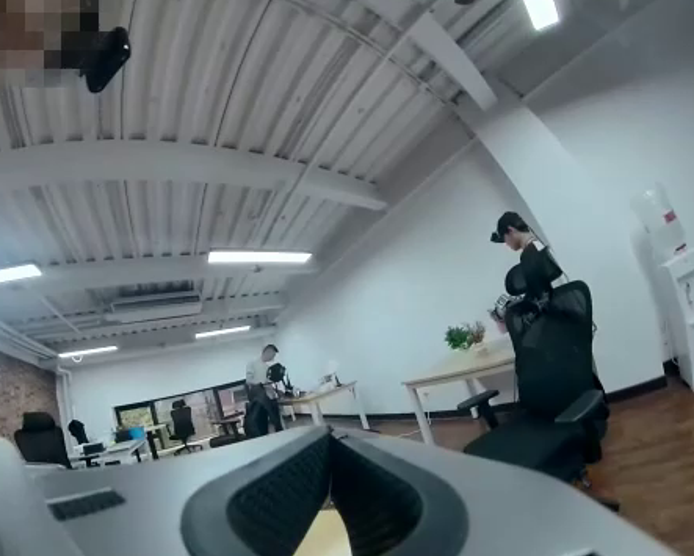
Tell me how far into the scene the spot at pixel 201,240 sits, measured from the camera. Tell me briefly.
Maybe 8.8 ft.
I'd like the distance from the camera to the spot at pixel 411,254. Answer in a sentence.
The spot at pixel 411,254 sits about 9.2 ft away.
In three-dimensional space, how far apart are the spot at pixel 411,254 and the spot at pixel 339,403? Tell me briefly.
Somewhere around 9.9 ft.
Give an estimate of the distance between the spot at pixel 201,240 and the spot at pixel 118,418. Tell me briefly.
approx 15.6 ft
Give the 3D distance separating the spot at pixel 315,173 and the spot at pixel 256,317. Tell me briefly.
13.0 ft
